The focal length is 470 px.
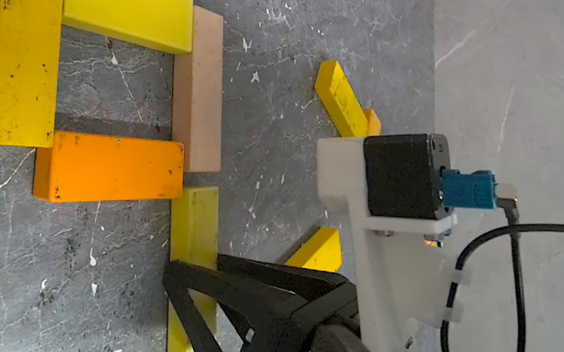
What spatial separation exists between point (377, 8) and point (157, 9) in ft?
1.291

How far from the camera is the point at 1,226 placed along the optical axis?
17.1 centimetres

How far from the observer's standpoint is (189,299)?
248mm

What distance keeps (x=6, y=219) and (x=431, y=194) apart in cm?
16.4

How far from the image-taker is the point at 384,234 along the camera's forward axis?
22.0 cm

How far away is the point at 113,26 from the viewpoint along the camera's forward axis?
0.657ft

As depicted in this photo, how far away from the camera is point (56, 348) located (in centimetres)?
20.1

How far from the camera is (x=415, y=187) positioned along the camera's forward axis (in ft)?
0.672

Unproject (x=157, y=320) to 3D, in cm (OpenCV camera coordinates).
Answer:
(-6.8, 7.4, 26.2)

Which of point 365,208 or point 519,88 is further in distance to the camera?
point 519,88

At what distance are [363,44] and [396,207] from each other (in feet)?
1.151

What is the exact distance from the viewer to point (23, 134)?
6.37 inches

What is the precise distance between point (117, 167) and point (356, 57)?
0.355 meters

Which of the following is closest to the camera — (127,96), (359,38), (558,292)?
(127,96)

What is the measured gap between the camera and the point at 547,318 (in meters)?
0.796

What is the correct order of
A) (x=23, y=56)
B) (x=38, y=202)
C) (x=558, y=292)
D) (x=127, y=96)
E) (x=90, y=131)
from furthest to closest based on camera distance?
(x=558, y=292) → (x=127, y=96) → (x=90, y=131) → (x=38, y=202) → (x=23, y=56)

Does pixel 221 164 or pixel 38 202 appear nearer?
pixel 38 202

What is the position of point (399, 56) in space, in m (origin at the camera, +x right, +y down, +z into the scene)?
(0.134, -0.141, 0.633)

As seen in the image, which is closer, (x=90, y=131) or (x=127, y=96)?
(x=90, y=131)

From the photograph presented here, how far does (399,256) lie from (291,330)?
52 mm

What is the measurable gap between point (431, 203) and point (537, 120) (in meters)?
0.667

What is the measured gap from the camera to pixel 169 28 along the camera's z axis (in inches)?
9.29

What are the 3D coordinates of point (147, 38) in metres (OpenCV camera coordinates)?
(-0.065, -0.064, 0.221)
